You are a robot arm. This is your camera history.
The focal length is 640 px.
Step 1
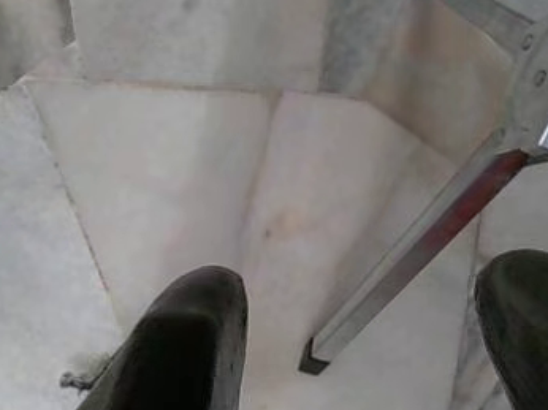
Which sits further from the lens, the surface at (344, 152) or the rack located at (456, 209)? The surface at (344, 152).
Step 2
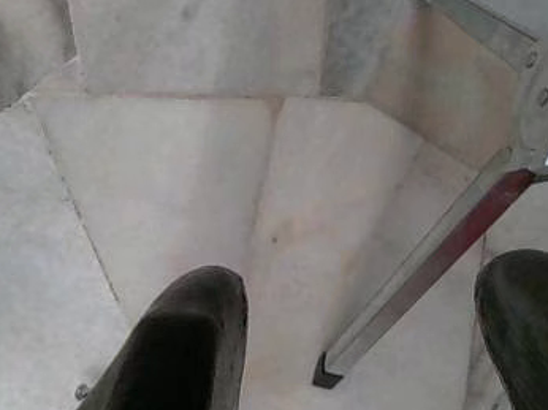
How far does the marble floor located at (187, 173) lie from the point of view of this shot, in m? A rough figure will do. 0.63 m.
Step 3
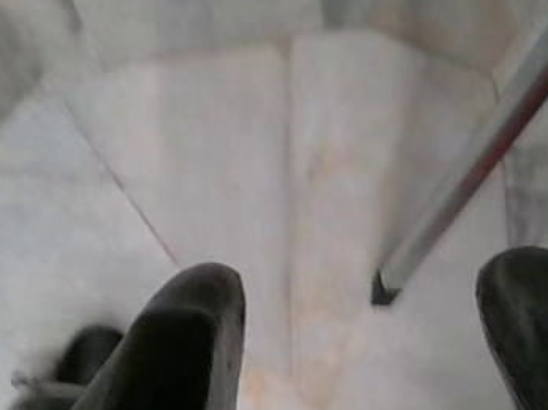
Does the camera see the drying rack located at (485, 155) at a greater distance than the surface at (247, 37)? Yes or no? No.
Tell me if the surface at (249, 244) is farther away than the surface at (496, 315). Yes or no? Yes.
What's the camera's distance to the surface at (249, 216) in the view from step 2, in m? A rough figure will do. 0.63 m.
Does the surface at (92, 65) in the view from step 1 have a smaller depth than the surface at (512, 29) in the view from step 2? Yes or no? No.
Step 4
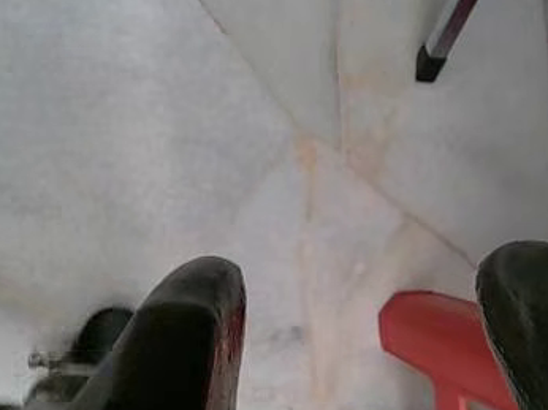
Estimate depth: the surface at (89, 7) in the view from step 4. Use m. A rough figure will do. 0.62 m.
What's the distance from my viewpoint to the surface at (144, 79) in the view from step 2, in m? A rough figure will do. 0.63 m.
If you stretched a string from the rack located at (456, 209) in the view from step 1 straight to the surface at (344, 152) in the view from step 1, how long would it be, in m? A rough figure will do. 0.25 m.
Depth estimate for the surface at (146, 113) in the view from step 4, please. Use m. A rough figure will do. 0.62 m.
